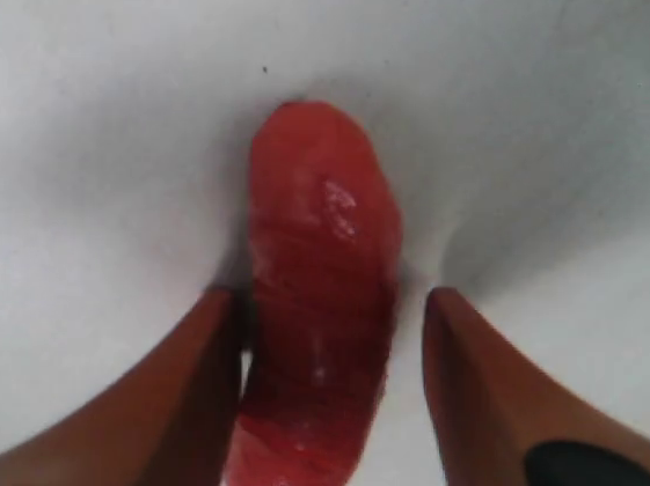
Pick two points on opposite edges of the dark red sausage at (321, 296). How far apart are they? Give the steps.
Physical size ~ 2.8 cm
Endpoints: (252, 292), (396, 302)
Size in the image = sqrt((396 - 252)**2 + (302 - 292)**2) = 144 px
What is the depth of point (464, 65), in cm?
11.3
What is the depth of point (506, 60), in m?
0.11
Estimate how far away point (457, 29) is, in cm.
10.9
